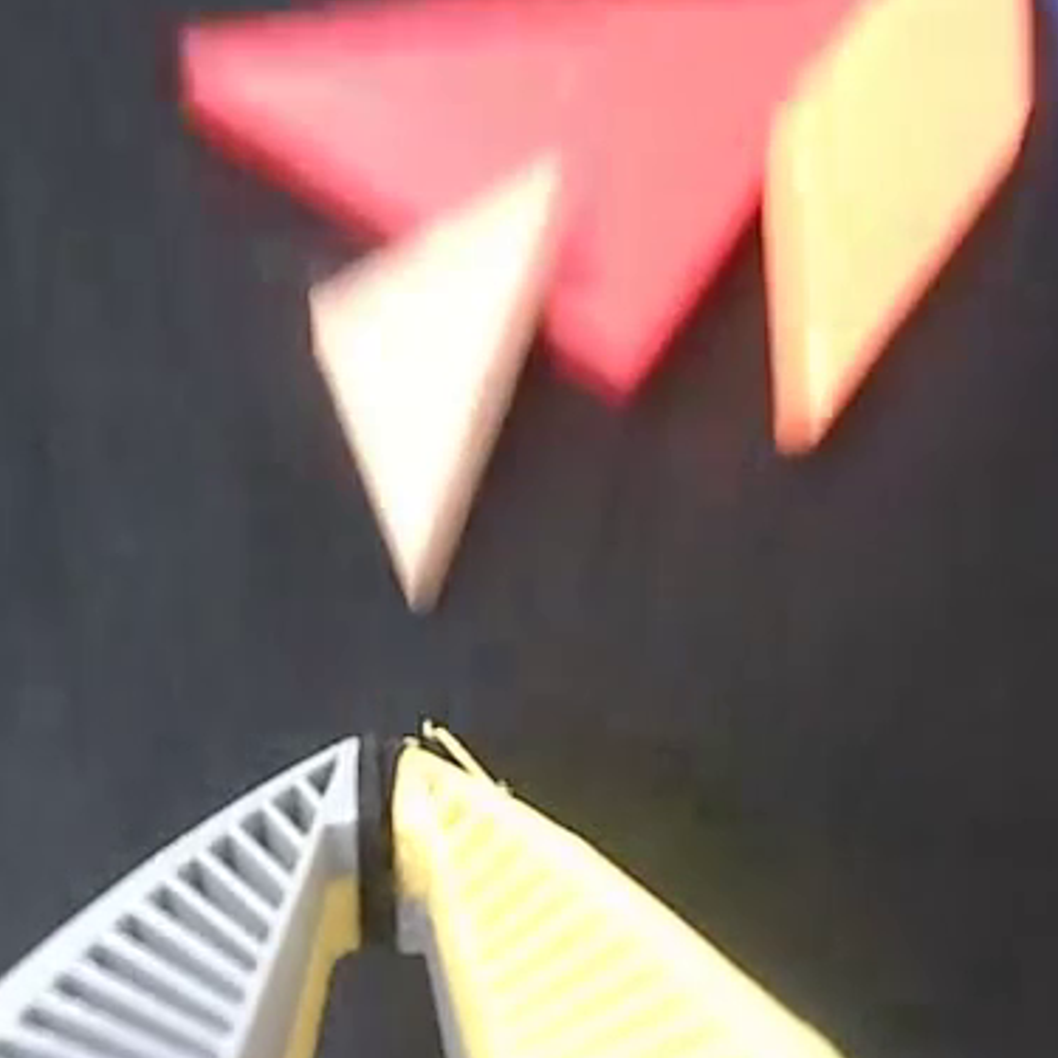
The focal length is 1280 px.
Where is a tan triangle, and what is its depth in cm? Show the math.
Position in the image: (435, 359)
Edges: (311, 322), (511, 392)
Apparent size = sqrt((511 - 311)**2 + (392 - 322)**2) = 212 px
Real size ~ 2.8 cm
Distance from the camera = focal length * real size / apparent size = 1280 * 2.8 / 212 = 16.9 cm
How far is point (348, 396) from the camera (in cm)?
16.0
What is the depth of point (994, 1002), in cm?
14.6
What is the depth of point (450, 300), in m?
0.162
